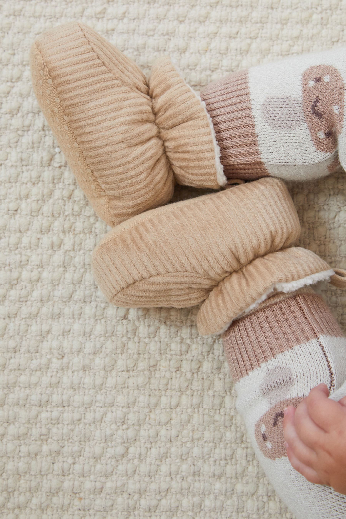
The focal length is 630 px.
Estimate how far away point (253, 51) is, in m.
0.363
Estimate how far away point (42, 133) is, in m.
0.367
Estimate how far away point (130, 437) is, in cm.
35.8
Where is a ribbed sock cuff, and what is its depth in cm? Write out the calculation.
Position in the image: (235, 126)
Opposite edges: (223, 78), (246, 178)
Size in the image = √((246 − 223)² + (178 − 78)²) = 103 px
Actual size ≈ 5.3 cm
Distance from the camera = focal length × actual size / size in the image = 630 × 5.3 / 103 = 32.4 cm
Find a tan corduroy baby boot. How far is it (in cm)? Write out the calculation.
Position in the image: (122, 123)
Opposite edges: (38, 39), (215, 188)
Size in the image = √((215 − 38)² + (188 − 39)²) = 231 px
Actual size ≈ 11.9 cm
Distance from the camera = focal length × actual size / size in the image = 630 × 11.9 / 231 = 32.5 cm
